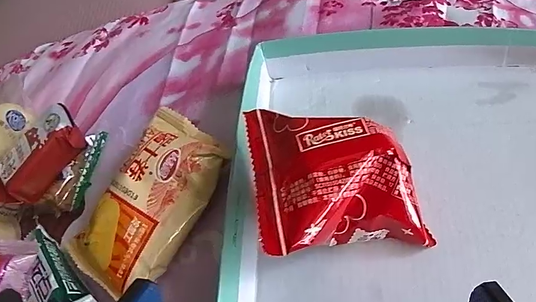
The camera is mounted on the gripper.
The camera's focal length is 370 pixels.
Input: I'm curious how wide the red packet at (335, 184) is. Answer in cm. Digits only.
Output: 6.4
Input: What's the camera depth reading for the teal-rimmed tray at (239, 171), in cm? Digits only.
Output: 17.1
Input: So which is further, the yellow-orange packet at (150, 194) or the red packet at (335, 184)?
Output: yellow-orange packet
